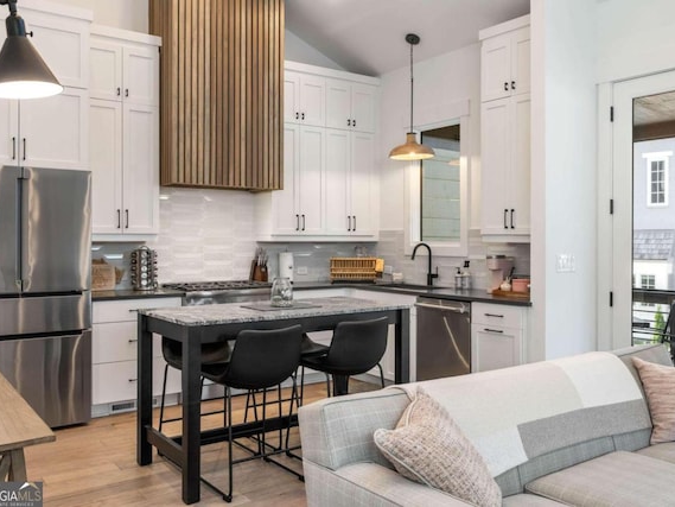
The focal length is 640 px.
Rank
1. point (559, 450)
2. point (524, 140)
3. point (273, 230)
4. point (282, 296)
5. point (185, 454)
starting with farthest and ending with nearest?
point (273, 230)
point (524, 140)
point (282, 296)
point (185, 454)
point (559, 450)

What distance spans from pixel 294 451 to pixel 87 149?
2606 millimetres

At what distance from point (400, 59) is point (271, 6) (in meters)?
1.33

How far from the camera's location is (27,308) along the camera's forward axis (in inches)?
169

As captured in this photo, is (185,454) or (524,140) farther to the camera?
(524,140)

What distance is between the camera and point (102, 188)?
494 cm

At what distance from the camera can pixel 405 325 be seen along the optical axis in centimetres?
405

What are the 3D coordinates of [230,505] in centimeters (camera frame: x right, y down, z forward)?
(-53, 125, 322)

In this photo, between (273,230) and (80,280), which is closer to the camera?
(80,280)

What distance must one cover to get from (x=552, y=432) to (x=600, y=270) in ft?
8.62

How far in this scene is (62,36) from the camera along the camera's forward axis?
15.0 ft

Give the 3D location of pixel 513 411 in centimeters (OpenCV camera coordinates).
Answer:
(65, 58, 237)

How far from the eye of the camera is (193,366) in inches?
127

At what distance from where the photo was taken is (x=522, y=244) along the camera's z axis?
16.8 ft

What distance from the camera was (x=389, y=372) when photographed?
5.64m

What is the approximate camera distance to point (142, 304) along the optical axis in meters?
4.83

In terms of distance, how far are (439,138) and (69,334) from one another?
3.59 meters

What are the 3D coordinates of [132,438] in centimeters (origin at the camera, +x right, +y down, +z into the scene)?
(-135, 121, 425)

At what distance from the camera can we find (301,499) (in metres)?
3.30

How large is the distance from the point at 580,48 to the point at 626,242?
1.45m

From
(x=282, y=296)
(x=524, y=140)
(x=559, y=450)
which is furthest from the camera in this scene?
(x=524, y=140)

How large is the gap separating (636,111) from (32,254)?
428 cm
